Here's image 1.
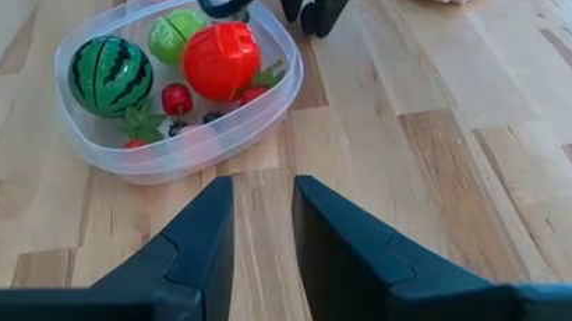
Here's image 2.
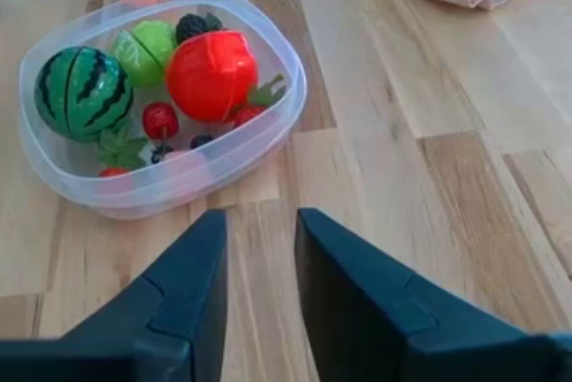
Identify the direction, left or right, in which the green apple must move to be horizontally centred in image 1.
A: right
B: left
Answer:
A: right
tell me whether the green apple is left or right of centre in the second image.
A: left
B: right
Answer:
A: left
